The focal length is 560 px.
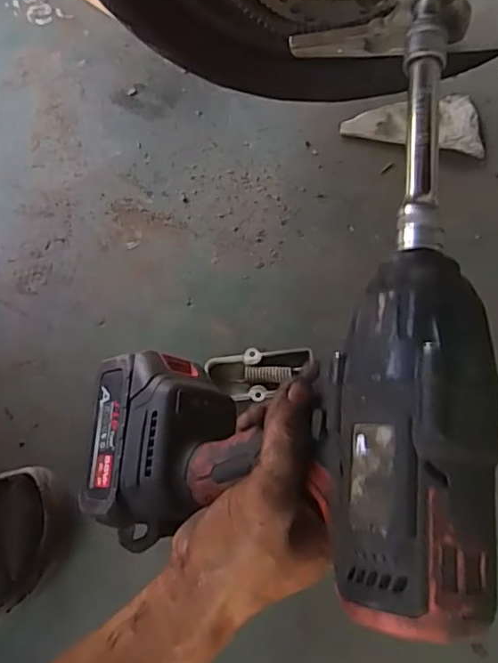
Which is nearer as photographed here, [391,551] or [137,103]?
[391,551]

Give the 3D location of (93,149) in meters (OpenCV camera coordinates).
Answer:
(-0.165, -0.193, 0.586)

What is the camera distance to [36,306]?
538 mm

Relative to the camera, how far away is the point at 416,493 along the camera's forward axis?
22.2 centimetres

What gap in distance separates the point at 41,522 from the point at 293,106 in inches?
18.77

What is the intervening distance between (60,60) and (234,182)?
249 mm

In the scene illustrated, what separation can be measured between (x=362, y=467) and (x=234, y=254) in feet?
1.17

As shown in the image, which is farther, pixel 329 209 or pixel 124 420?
pixel 329 209

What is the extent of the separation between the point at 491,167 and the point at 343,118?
15.8cm

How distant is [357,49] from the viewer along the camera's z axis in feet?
1.14

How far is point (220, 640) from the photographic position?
0.869 ft

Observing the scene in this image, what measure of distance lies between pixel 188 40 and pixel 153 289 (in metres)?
0.22

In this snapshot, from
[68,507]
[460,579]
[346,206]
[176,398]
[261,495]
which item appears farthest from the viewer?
[346,206]

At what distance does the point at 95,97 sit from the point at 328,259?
312 millimetres

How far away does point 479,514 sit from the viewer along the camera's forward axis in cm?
22.6

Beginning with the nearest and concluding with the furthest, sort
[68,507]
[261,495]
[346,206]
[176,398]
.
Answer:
[261,495], [176,398], [68,507], [346,206]

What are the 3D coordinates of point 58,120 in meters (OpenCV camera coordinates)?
(-0.207, -0.229, 0.597)

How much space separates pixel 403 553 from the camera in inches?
8.64

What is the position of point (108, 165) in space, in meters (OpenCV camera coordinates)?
(-0.148, -0.174, 0.581)

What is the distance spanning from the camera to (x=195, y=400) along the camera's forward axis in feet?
1.17

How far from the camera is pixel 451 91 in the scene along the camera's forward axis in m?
0.62

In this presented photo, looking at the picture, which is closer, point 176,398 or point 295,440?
point 295,440

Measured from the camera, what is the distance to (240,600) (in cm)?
26.0
